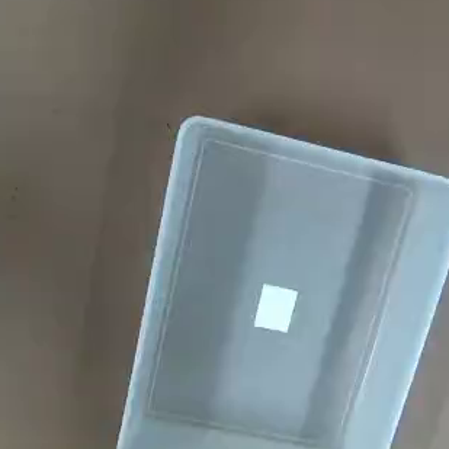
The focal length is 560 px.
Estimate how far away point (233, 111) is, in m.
0.525
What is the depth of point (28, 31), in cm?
49.8
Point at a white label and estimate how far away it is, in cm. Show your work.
Pixel: (276, 302)
Endpoints: (270, 328), (280, 287)
Size in pixels = sqrt((280 - 270)**2 + (328 - 287)**2) = 42 px
True size ~ 4.4 cm
Distance from the camera = focal length * true size / size in pixels = 560 * 4.4 / 42 = 58.7 cm
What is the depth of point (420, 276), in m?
0.516
